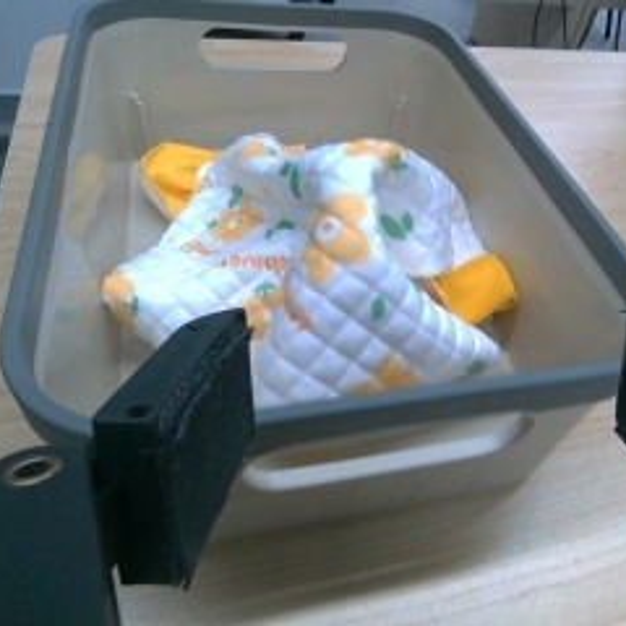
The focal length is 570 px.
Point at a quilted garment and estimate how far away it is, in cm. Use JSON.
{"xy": [311, 230], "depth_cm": 18.9}
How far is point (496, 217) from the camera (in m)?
0.273
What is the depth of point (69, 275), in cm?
18.4
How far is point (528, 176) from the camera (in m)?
0.247
